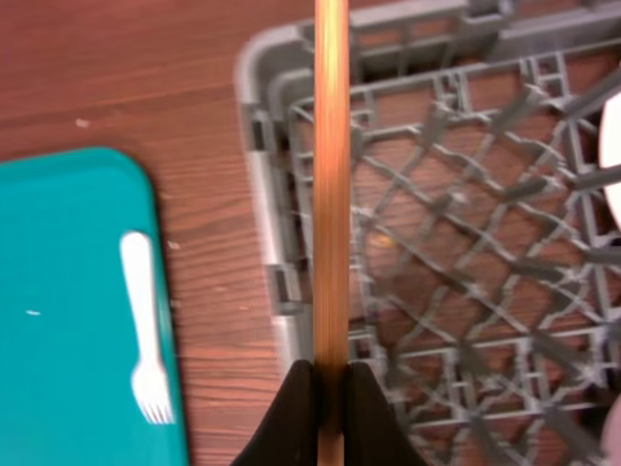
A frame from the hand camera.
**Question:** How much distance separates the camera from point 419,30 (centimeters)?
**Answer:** around 25.8 centimeters

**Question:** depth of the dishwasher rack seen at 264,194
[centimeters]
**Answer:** around 24.4 centimeters

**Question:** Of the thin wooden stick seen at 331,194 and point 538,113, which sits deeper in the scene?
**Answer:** point 538,113

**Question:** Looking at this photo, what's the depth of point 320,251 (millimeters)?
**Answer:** around 90 millimeters

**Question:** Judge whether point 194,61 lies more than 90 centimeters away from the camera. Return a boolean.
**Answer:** false

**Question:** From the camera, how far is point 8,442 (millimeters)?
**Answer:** around 375 millimeters

